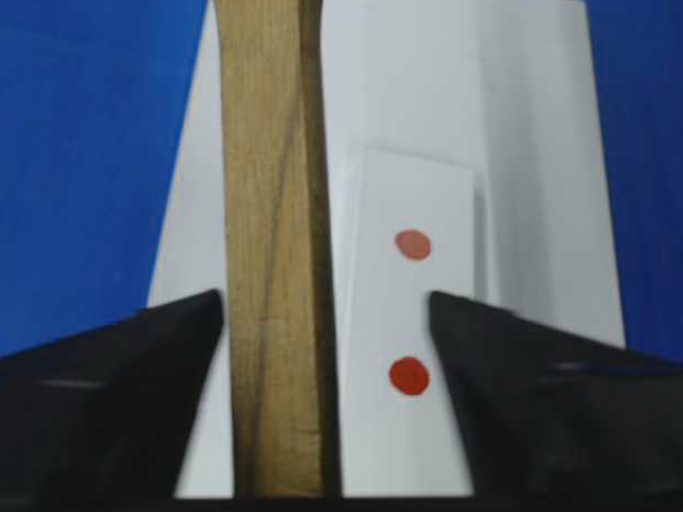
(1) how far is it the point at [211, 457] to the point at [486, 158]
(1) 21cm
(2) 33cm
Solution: (1)
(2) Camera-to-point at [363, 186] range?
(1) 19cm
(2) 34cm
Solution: (2)
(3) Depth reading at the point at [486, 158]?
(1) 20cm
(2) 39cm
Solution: (2)
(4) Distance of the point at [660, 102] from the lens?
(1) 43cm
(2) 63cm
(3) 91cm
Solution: (1)
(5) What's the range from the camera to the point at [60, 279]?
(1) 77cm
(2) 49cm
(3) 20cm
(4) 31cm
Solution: (4)
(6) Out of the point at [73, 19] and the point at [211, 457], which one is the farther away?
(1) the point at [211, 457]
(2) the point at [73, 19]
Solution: (2)
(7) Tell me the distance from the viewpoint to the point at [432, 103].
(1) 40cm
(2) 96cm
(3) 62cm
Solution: (1)
